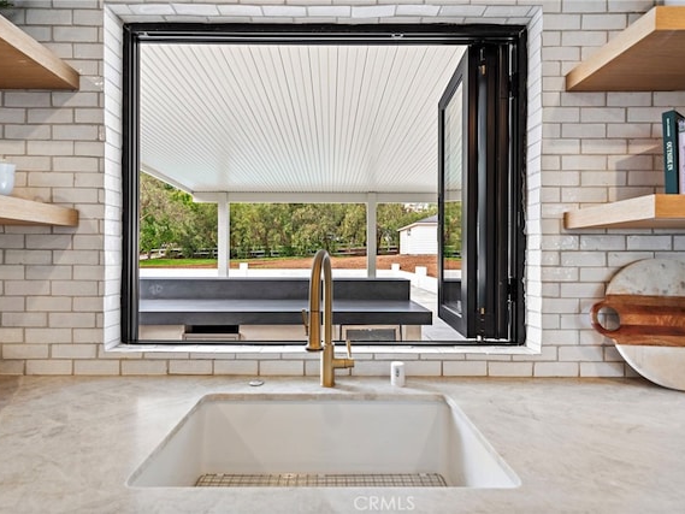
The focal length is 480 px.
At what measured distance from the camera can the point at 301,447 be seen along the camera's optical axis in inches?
51.4

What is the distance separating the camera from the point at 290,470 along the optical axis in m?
1.29

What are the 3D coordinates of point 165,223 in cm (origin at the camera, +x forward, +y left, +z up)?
(815, 304, 58)

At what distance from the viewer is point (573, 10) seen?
148 centimetres

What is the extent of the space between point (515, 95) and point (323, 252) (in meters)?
0.88

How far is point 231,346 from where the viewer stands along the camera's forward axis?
1.57 m

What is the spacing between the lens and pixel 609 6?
58.6 inches

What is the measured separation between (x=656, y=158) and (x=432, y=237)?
21.1 ft

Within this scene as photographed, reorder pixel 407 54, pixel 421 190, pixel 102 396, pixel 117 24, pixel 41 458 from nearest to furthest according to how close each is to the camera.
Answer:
pixel 41 458 → pixel 102 396 → pixel 117 24 → pixel 407 54 → pixel 421 190

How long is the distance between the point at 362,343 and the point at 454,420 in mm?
457

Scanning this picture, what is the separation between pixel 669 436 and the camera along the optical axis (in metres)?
1.04

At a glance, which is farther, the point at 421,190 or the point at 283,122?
the point at 421,190

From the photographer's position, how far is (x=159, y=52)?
7.75 feet

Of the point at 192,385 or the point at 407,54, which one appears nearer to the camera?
the point at 192,385

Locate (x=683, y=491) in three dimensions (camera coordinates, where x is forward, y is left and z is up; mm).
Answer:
(796, -556, -384)

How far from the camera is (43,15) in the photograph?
4.81 feet

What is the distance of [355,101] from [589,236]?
80.0 inches

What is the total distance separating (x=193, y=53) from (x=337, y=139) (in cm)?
197

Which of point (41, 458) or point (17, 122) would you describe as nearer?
point (41, 458)

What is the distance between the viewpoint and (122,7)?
147 centimetres

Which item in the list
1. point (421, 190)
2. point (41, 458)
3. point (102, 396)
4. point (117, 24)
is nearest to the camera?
point (41, 458)

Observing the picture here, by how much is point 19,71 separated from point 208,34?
1.86ft

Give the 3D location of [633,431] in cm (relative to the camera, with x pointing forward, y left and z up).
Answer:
(107, -64, -38)
